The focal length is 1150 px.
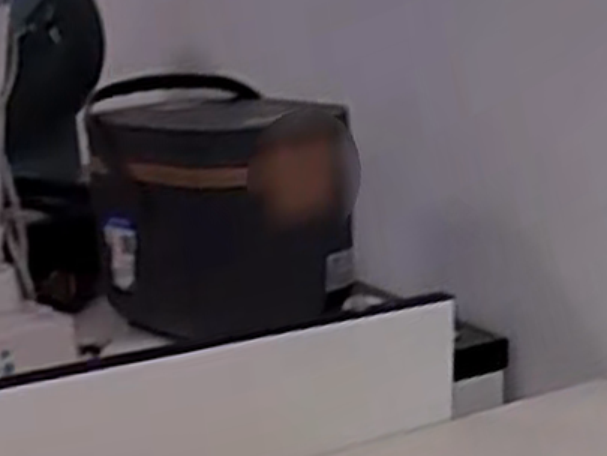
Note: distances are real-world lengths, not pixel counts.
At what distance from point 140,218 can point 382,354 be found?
251mm

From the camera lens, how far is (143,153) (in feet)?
2.997

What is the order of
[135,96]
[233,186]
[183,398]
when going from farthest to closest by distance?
[135,96]
[233,186]
[183,398]

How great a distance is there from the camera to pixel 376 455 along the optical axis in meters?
0.720

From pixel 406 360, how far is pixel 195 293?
0.240m

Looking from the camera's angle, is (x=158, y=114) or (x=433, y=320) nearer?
(x=433, y=320)

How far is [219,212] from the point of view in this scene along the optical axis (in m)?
0.921

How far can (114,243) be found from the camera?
960 millimetres

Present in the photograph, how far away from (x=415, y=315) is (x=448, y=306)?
27mm

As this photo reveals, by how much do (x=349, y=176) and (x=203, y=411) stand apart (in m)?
0.243

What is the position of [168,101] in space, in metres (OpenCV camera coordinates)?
(-0.118, -0.111, 1.026)

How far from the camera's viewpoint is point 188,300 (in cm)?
96.8

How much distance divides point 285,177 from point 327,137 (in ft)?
0.177

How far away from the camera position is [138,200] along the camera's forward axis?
36.18 inches

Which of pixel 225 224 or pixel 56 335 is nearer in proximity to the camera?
pixel 56 335

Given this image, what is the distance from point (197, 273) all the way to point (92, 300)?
0.126m

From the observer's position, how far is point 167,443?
0.775m

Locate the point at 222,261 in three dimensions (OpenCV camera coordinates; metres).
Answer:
(-0.066, 0.028, 0.959)

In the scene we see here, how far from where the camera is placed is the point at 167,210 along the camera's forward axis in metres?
0.919

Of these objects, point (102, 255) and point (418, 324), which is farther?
point (102, 255)

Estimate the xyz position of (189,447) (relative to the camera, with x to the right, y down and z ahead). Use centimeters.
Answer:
(-7.6, 14.7, 77.8)

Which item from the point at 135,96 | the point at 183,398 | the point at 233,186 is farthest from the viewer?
the point at 135,96

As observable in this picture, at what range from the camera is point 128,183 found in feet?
2.996
